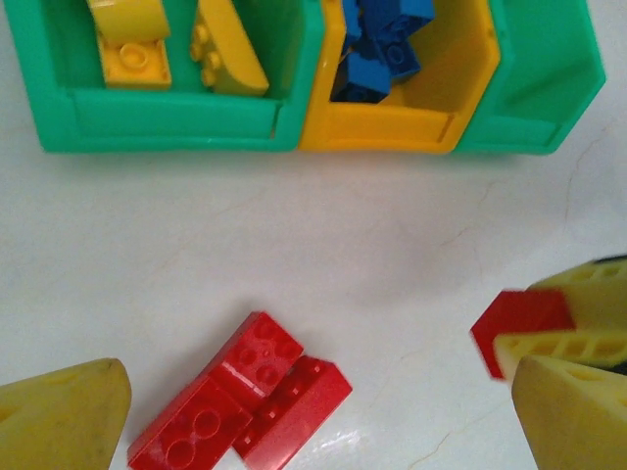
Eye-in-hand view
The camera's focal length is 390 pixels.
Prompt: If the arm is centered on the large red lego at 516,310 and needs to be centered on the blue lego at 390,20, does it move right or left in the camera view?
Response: left

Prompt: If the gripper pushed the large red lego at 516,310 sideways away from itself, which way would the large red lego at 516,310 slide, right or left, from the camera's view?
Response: right

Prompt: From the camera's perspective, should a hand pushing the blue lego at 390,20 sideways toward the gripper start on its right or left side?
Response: right

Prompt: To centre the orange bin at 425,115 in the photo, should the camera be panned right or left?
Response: right

